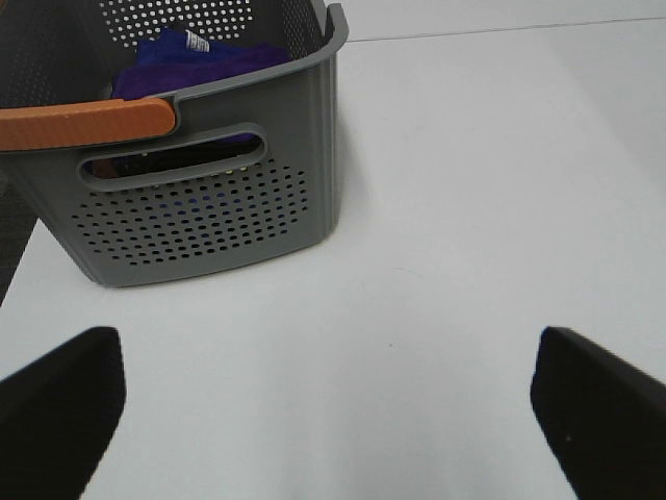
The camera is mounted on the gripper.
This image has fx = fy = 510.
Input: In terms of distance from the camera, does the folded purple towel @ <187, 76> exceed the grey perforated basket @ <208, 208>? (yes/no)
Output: Yes.
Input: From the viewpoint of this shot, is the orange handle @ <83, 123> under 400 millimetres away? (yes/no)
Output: Yes.
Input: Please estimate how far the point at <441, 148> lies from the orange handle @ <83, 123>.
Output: Approx. 357 millimetres.
